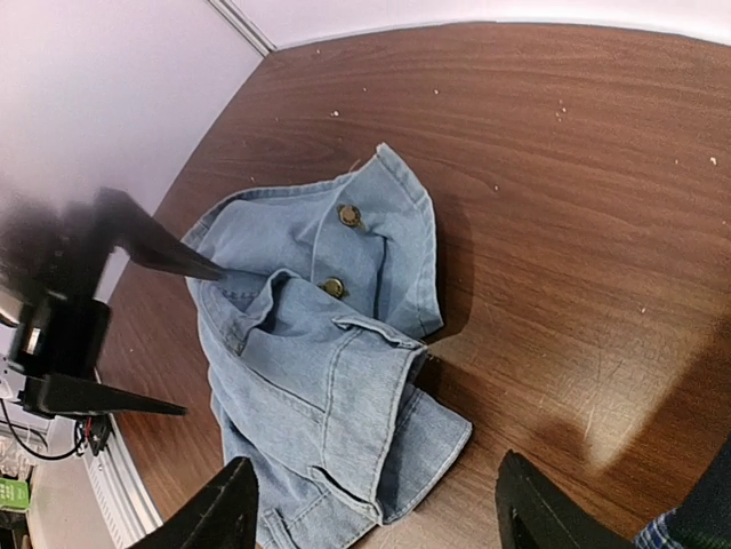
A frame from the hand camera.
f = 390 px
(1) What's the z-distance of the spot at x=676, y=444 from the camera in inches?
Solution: 6.3
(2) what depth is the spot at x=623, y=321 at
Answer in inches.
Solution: 8.1
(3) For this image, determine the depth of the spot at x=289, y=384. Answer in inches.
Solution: 9.0
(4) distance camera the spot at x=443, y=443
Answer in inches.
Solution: 8.3
